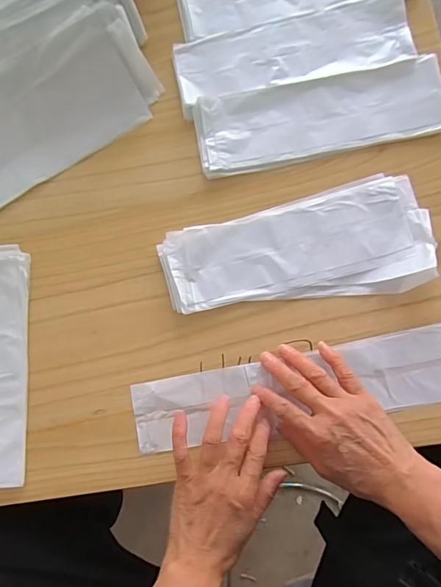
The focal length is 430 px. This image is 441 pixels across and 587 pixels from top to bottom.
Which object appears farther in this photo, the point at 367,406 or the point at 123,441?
the point at 123,441

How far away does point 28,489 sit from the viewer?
41.7cm

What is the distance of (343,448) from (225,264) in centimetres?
21.3

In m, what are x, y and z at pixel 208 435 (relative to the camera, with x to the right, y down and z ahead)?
(-0.011, 0.130, 0.382)

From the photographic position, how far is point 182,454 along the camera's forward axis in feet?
1.226

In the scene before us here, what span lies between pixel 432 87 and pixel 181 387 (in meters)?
0.400

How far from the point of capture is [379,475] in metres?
0.355

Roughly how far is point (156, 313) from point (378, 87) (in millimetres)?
334

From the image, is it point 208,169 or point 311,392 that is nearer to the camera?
point 311,392

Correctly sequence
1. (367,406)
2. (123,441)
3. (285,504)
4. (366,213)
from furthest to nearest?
1. (285,504)
2. (366,213)
3. (123,441)
4. (367,406)

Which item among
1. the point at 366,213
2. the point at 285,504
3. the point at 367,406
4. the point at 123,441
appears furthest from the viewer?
the point at 285,504

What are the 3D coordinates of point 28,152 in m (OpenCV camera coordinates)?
(-0.216, -0.156, 0.485)

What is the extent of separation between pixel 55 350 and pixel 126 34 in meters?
0.339

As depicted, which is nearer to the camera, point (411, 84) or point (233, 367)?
point (233, 367)

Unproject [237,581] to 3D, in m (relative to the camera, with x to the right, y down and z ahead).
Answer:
(0.034, 0.579, 0.822)

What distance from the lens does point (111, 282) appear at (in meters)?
0.470

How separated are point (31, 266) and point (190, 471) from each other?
0.925 feet

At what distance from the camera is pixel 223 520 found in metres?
0.356

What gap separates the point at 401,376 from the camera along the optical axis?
44.0 cm

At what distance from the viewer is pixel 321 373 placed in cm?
40.5

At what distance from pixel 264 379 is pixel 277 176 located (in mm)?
216

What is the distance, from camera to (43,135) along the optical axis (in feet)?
1.592

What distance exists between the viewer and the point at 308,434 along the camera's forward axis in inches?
15.11
